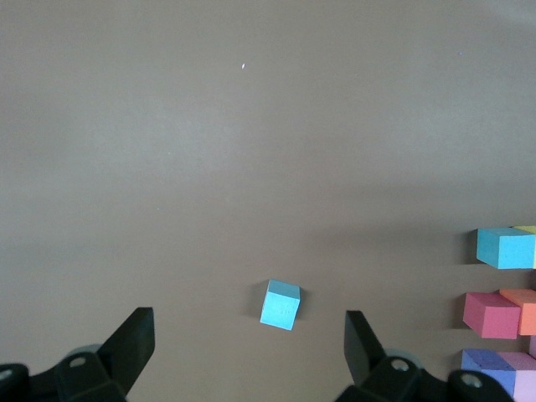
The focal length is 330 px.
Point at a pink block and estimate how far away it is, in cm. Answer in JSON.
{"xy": [492, 316], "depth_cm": 56.5}
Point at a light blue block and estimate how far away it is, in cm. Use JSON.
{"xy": [281, 299], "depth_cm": 57.4}
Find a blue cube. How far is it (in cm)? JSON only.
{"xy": [482, 360], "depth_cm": 60.2}
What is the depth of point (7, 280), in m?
0.65
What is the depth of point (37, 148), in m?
0.61
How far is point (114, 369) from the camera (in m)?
0.12
